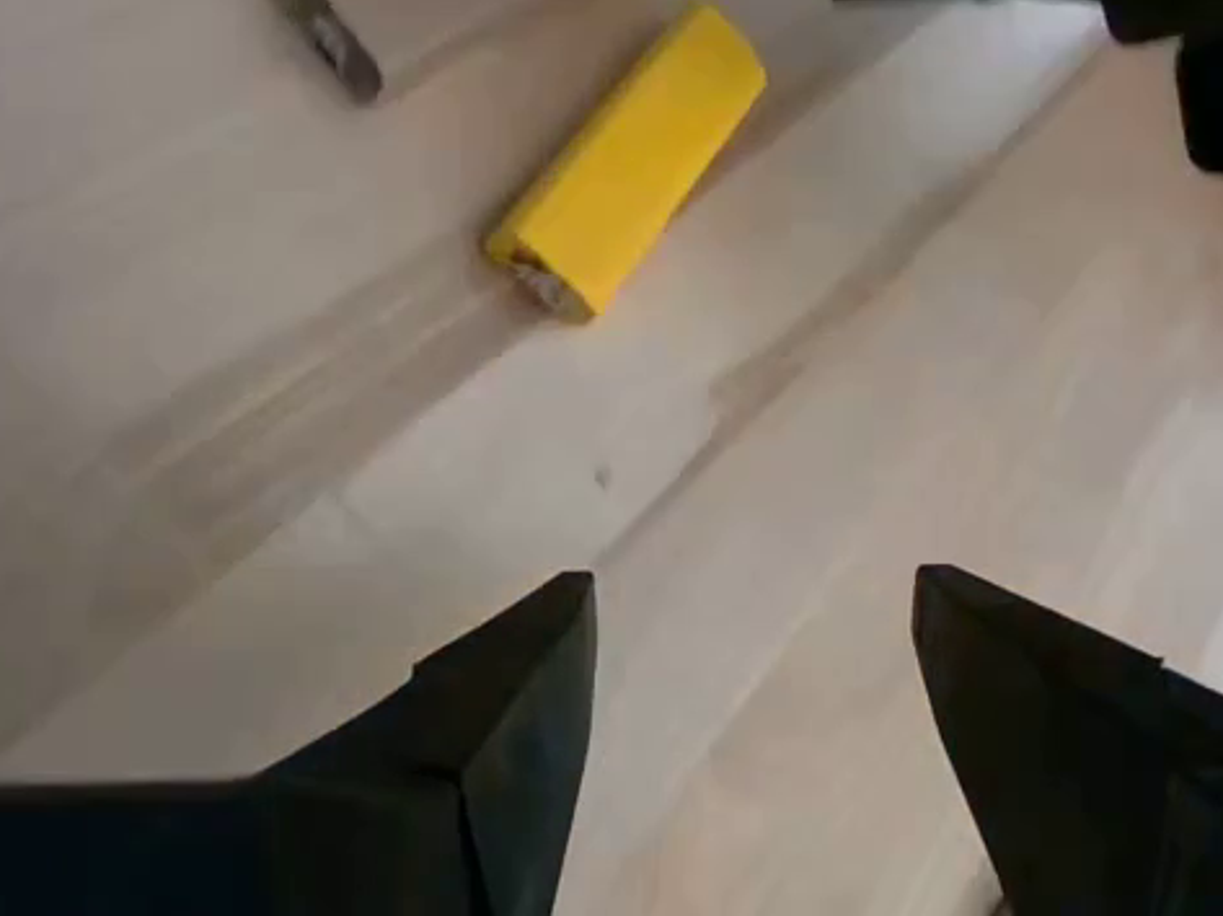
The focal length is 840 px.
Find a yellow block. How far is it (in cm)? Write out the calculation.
Location: (583, 226)
Edges: (591, 122), (682, 199)
Size in pixels = sqrt((682 - 591)^2 + (199 - 122)^2) = 119 px
True size: about 2.3 cm
Depth = focal length * true size / size in pixels = 840 * 2.3 / 119 = 16.2 cm
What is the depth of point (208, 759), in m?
0.131
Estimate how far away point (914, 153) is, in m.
0.233
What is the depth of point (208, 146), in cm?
13.7
